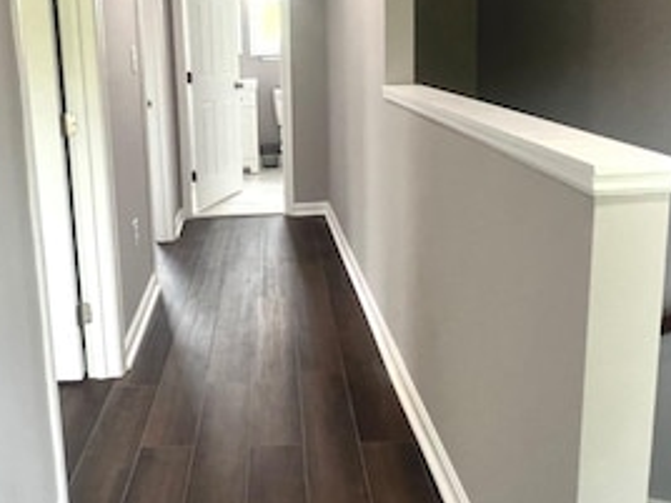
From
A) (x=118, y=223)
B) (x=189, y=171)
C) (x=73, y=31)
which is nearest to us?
(x=73, y=31)

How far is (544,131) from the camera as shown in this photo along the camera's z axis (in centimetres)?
125

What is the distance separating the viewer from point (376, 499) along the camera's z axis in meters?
1.89

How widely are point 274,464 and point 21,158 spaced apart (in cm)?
122

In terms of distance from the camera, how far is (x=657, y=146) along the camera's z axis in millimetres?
2568

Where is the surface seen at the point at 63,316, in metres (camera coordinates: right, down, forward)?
(-1.10, 0.25, 2.32)

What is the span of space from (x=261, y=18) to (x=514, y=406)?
18.5 ft

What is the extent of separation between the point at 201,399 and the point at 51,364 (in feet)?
2.67

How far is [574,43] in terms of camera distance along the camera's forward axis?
3.03 m

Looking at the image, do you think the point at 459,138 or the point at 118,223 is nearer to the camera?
the point at 459,138

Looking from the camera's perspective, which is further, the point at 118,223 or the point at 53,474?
the point at 118,223

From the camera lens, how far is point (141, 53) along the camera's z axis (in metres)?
2.84

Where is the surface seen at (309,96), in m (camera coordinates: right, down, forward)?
(-0.21, -1.14, 4.17)

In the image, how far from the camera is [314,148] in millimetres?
4305

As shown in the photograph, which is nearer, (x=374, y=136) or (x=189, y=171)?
(x=374, y=136)

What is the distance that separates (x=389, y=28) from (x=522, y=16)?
5.32 ft

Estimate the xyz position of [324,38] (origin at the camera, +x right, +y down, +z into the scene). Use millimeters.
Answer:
(-98, -1503, 3985)

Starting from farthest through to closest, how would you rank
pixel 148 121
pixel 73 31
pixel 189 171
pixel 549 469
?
1. pixel 189 171
2. pixel 148 121
3. pixel 73 31
4. pixel 549 469

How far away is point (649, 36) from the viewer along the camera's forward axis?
8.19 feet

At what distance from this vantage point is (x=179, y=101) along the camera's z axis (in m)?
4.02

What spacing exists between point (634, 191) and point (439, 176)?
0.80 metres

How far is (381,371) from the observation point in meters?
2.51

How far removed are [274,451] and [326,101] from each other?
8.78ft
